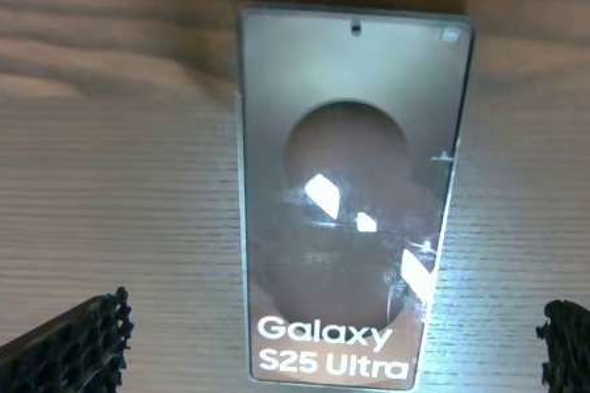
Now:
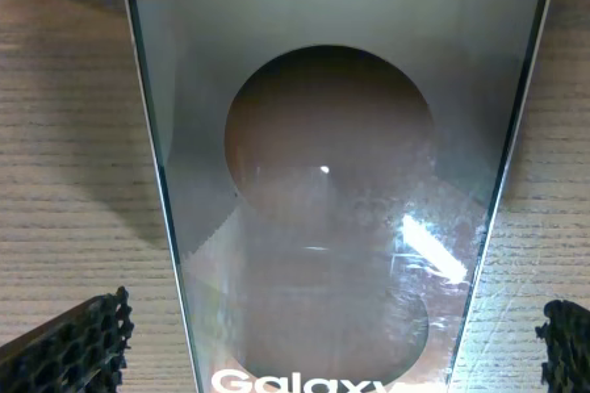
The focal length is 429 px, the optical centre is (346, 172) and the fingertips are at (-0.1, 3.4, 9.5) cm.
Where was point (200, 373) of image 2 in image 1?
[251, 319]
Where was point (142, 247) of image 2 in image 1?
[221, 226]
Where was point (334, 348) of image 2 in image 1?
[344, 301]
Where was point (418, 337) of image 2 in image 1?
[401, 292]
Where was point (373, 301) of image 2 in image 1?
[371, 265]
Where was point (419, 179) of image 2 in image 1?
[401, 180]
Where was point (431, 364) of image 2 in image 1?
[411, 315]
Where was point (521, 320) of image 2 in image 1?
[475, 288]
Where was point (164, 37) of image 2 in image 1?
[254, 93]
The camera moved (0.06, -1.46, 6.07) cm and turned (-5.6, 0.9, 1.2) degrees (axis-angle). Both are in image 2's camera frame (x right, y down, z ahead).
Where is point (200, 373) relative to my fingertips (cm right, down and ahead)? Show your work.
Same point in image 1: (251, 319)
Lens distortion: small
Without the rotation = (251, 319) rotated by (5.6, -0.9, -1.2) degrees = (249, 276)
Shift in y = 276 - 373 = -97 px
Pixels from centre = 276 - 172 = 104 px
Depth = (focal length · move down - pixels from centre · move ahead) / shift = (429 · (-1.46) - 104 · 6.07) / (-97) = (-626.34 - 631.28) / (-97) = -1257.62 / (-97) = 13.0 cm
Right of the camera = (x - centre x) · depth / focal length = (200 - 346) · 13.0 / 429 = -4.4 cm
Down from the camera = (y - centre y) · depth / focal length = (373 - 172) · 13.0 / 429 = 6.1 cm
From the fingertips = (right, down, depth) - fingertips = (-4.4, 6.1, 13.0) - (-0.1, 3.4, 9.5) = (-4.3, 2.7, 3.5) cm
Between the fingers? no
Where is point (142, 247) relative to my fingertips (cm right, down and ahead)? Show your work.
Same point in image 1: (221, 226)
Lens distortion: small
Without the rotation = (221, 226) rotated by (5.6, -0.9, -1.2) degrees = (215, 187)
Shift in x = 215 - 142 = 73 px
Pixels from centre = 215 - 346 = -131 px
Depth = (focal length · move right - pixels from centre · move ahead) / shift = (429 · 0.06 - (-131) · 6.07) / 73 = (25.74 - (-795.17)) / 73 = 820.91 / 73 = 11.2 cm
Right of the camera = (x - centre x) · depth / focal length = (142 - 346) · 11.2 / 429 = -5.3 cm
Down from the camera = (y - centre y) · depth / focal length = (247 - 172) · 11.2 / 429 = 2.0 cm
From the fingertips = (right, down, depth) - fingertips = (-5.3, 2.0, 11.2) - (-0.1, 3.4, 9.5) = (-5.2, -1.4, 1.7) cm
Between the fingers? no
